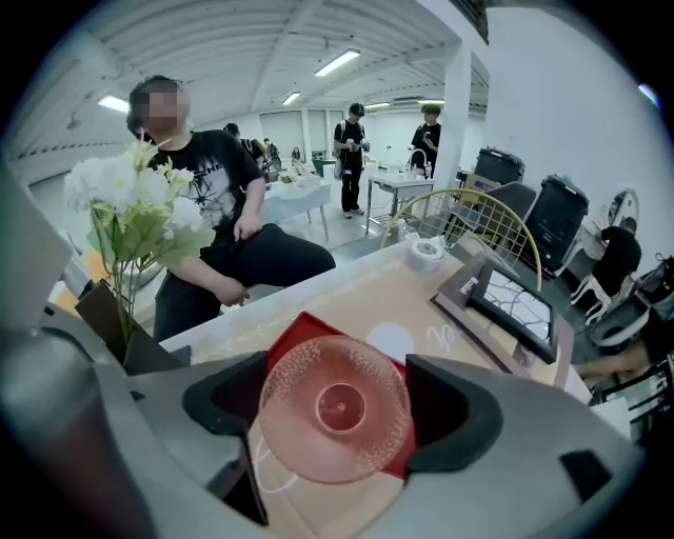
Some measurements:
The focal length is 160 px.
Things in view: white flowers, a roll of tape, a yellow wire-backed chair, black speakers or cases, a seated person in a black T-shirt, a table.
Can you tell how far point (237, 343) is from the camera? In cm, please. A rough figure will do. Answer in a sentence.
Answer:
Point (237, 343) sits 19 cm from the camera.
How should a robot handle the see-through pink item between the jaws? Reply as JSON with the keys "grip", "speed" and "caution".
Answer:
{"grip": "gentle but secure, on opposite sides", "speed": "slow", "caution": "it may be breakable, so avoid squeezing hard or dropping it"}
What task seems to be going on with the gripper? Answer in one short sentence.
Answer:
The gripper seems to be picking up or putting down a pink translucent cup or bowl over a red tray.
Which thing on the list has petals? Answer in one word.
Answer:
Flowers
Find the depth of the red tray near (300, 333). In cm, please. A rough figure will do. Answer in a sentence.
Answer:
In this image, the depth of the red tray near (300, 333) is roughly 19 cm.
